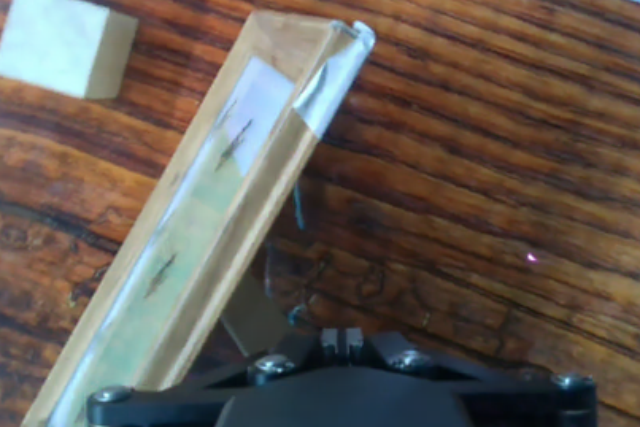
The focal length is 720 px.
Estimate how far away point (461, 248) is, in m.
0.514
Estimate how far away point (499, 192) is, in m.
0.512
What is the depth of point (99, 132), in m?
0.505
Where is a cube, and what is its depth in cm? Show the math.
Position in the image: (67, 37)
Edges: (6, 27), (126, 62)
Span in pixels = sqrt((126 - 6)^2 + (62 - 27)^2) = 125 px
True span: about 7.7 cm
Distance from the camera = focal length * true span / span in pixels = 720 * 7.7 / 125 = 44.4 cm
